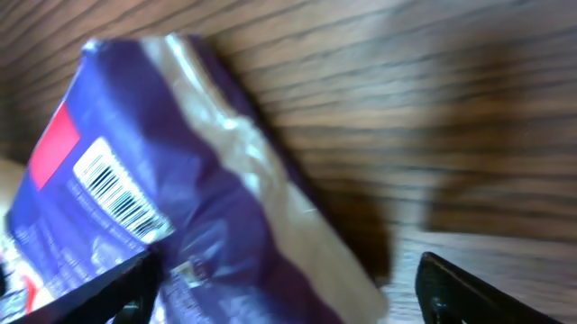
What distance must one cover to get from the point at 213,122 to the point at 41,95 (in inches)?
6.05

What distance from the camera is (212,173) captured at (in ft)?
0.296

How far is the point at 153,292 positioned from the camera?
9.2 cm

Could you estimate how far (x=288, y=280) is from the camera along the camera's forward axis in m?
0.092

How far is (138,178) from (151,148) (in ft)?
0.034

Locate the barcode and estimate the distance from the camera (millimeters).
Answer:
(120, 199), 90 millimeters

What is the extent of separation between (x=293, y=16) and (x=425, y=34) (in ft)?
0.143

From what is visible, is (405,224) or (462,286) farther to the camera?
(405,224)

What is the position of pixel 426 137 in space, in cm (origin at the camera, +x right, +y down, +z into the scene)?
(4.6, -0.8, 9.6)

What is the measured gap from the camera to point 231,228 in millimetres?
88

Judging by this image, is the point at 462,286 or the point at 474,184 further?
the point at 474,184

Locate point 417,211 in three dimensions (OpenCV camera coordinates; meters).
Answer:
(0.048, 0.018, 0.106)

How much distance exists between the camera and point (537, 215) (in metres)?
0.090

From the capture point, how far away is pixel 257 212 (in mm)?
93

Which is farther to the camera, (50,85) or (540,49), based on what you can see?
(50,85)

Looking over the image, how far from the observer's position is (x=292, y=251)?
0.096 m

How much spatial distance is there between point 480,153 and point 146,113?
4.04 inches

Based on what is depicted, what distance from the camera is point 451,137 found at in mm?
93
